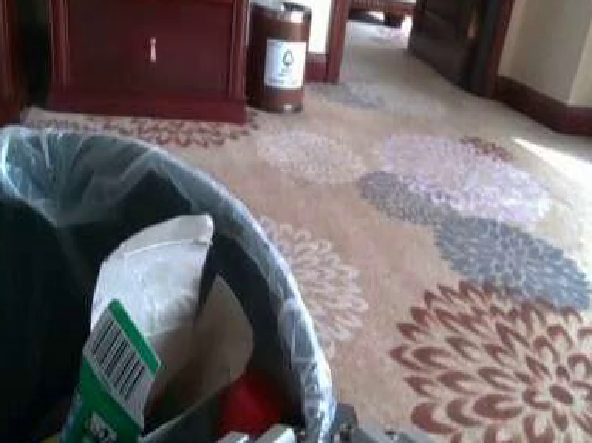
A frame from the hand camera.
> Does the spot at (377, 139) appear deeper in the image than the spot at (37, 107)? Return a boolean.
true
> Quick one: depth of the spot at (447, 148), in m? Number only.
1.78
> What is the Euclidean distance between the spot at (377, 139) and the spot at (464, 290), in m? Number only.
0.74
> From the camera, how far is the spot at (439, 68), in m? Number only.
2.81
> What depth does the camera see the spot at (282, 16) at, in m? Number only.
1.68
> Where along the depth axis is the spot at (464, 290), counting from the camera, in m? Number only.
1.05
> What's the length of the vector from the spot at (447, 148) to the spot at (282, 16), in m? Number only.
0.66
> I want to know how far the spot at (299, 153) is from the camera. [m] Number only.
1.51
